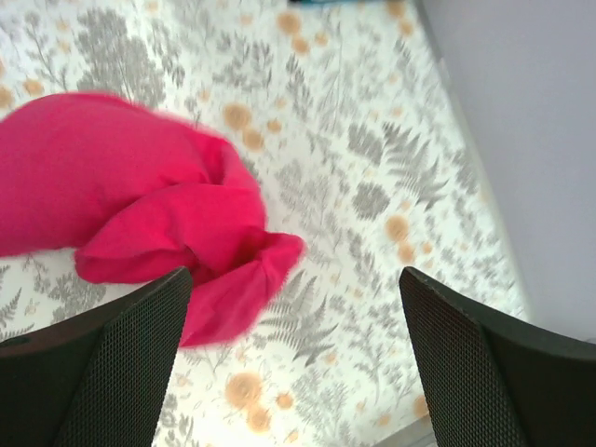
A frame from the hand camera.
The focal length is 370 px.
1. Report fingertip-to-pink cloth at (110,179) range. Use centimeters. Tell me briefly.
roughly 26.6cm
